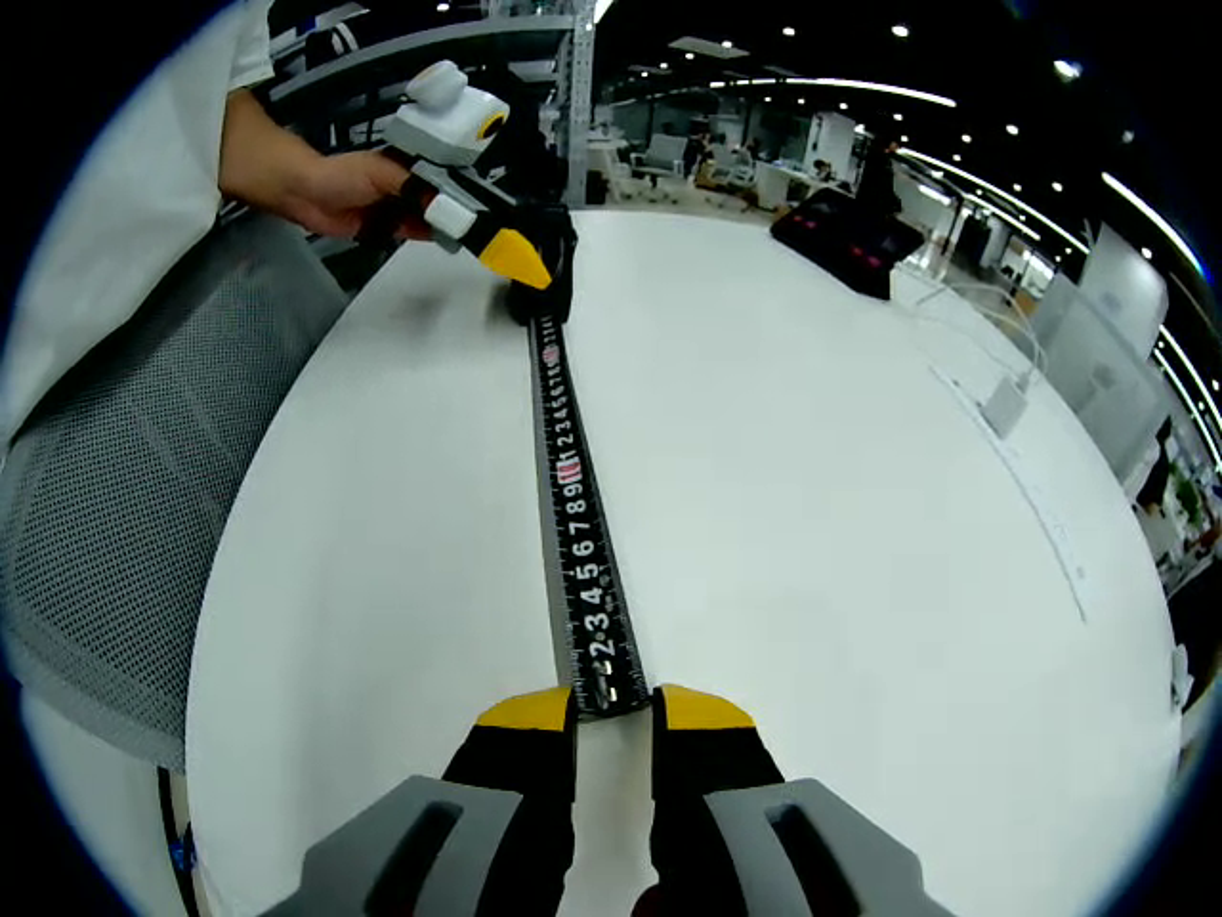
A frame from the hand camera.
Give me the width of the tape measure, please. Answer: About 0.026 m, judging by the image.
